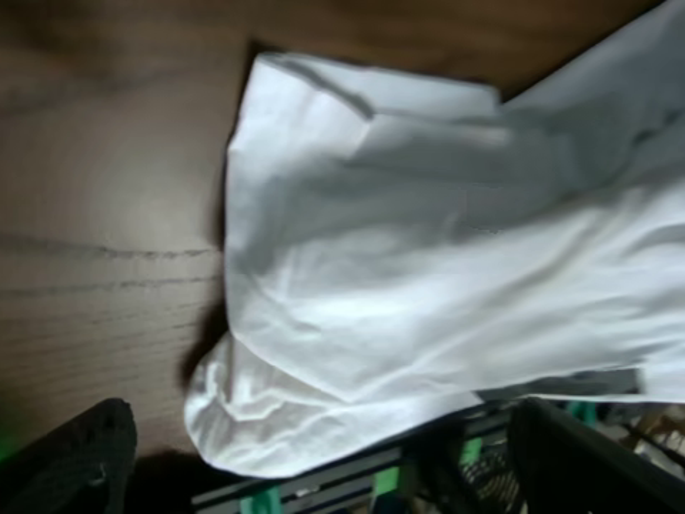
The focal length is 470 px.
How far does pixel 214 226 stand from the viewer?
18.8cm

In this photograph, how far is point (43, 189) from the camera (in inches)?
6.15

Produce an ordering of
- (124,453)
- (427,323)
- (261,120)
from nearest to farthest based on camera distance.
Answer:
(124,453)
(261,120)
(427,323)

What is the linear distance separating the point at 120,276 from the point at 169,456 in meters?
0.115

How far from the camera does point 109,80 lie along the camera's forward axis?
0.486 ft

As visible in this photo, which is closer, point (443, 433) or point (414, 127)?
point (414, 127)

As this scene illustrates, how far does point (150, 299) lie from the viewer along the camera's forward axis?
193 mm

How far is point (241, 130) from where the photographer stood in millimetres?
172

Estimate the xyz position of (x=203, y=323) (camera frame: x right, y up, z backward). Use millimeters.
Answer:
(-64, -30, -209)

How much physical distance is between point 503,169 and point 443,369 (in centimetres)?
9.6

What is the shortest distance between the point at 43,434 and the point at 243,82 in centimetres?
18.2

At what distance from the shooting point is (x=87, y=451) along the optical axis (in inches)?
2.95

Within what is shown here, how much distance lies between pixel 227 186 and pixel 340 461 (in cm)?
17.9

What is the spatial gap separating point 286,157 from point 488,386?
0.149 m

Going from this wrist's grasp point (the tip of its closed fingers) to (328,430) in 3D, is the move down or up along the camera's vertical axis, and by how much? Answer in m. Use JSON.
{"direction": "down", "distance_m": 0.054}

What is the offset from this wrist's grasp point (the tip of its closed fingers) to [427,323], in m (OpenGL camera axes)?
(0.040, 0.007, -0.098)

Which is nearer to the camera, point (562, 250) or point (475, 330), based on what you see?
point (562, 250)

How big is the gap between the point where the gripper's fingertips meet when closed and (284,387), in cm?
10.6

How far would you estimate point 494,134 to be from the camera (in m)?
0.217

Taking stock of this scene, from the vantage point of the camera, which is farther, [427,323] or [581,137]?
[581,137]

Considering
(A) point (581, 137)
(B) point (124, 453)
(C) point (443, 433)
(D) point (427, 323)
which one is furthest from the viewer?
(C) point (443, 433)

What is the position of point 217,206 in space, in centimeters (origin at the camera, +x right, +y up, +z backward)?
(-5.0, 2.0, -18.4)

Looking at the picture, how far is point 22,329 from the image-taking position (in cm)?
17.8

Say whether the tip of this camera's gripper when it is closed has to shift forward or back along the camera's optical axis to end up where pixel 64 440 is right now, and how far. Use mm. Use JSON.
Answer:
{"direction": "back", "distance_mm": 25}

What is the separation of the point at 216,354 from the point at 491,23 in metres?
0.185

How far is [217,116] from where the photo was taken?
0.548ft

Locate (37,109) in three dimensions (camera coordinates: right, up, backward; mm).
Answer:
(-98, 48, -144)
